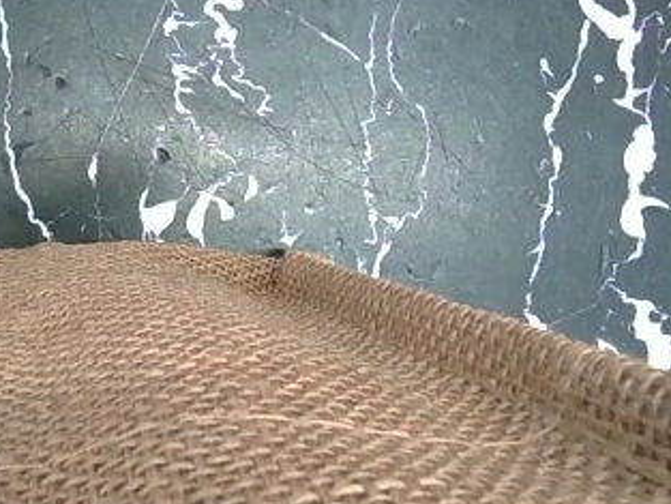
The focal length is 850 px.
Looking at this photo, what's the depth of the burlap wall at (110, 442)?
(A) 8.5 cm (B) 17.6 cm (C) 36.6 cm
A
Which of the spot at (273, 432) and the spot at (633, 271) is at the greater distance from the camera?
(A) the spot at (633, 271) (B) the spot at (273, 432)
A
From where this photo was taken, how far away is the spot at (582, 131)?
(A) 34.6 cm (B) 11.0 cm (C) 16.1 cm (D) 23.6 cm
D
